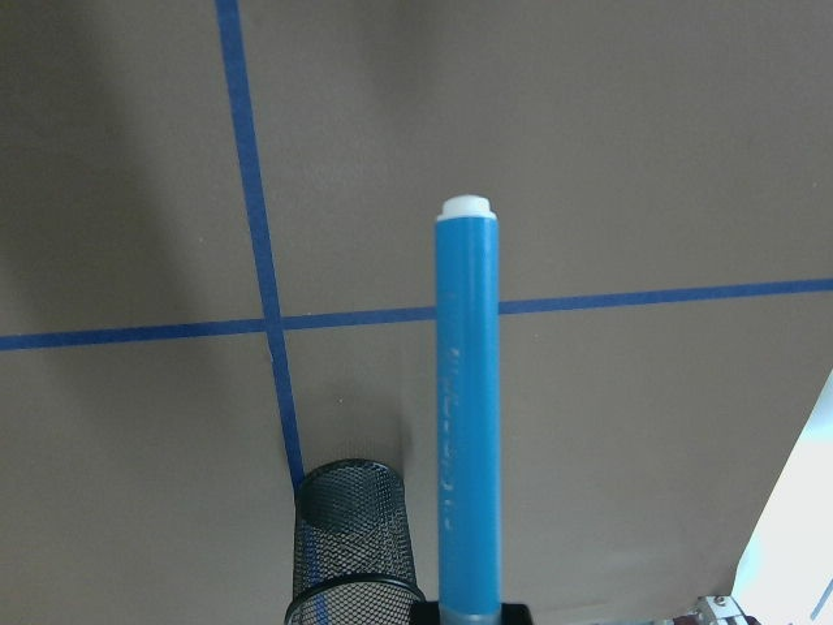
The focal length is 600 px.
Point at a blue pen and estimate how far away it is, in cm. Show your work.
Pixel: (466, 224)
Opposite edges: (438, 410), (499, 409)
Size in pixels = √((499 - 438)² + (410 - 409)²) = 61 px
Real size ≈ 1.3 cm
Distance from the camera = focal length × real size / size in pixels = 600 × 1.3 / 61 = 12.8 cm
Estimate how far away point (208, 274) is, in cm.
34.5
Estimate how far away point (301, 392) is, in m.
0.395
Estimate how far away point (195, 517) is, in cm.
44.7
